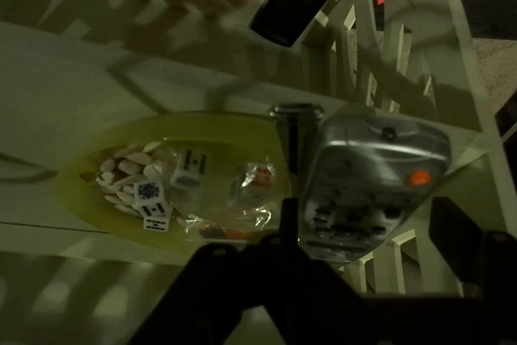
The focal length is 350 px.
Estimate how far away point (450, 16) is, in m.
0.238
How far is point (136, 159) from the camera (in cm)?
17.8
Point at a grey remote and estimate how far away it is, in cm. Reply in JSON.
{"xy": [382, 156], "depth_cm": 11.8}
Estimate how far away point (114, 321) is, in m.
0.300
